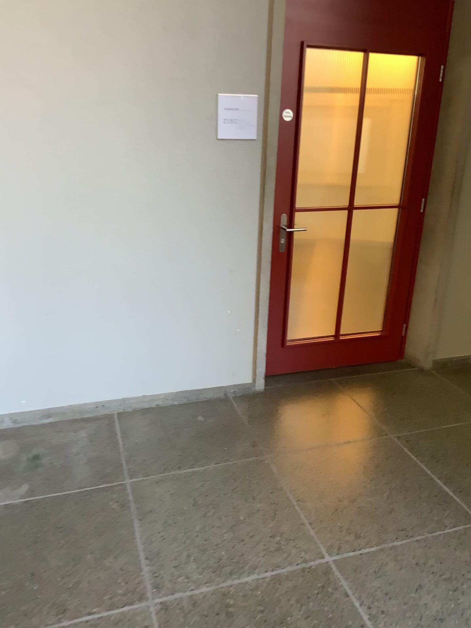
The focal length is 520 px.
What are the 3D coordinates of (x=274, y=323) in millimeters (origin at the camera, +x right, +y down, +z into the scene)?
(257, 107, 3334)

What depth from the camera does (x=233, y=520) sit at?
2.19 m

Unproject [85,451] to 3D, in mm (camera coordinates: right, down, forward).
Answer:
(-744, 722, 2611)

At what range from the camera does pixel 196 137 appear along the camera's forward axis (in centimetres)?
265

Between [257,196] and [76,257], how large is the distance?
41.0 inches

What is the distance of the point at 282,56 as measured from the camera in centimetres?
266

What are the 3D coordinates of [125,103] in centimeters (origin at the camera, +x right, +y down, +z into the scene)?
(-52, -97, 248)

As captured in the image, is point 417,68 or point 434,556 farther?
point 417,68

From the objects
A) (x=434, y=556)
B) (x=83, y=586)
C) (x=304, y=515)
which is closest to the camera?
(x=83, y=586)

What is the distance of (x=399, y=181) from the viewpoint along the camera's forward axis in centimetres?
329

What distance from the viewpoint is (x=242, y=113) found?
8.74ft

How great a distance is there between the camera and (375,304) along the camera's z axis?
3.54 m

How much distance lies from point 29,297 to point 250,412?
4.46ft

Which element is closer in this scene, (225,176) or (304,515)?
(304,515)

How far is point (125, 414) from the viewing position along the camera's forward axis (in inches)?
116

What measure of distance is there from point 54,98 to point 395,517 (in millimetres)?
2403

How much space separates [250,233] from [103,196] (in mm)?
819

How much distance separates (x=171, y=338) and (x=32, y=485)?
3.44 feet

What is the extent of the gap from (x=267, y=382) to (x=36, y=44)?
2.23 m

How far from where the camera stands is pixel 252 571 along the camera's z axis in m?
1.94

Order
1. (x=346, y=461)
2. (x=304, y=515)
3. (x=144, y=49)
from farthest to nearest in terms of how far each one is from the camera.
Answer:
(x=346, y=461) > (x=144, y=49) > (x=304, y=515)

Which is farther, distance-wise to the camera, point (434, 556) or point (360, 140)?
point (360, 140)

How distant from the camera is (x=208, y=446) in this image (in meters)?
2.68
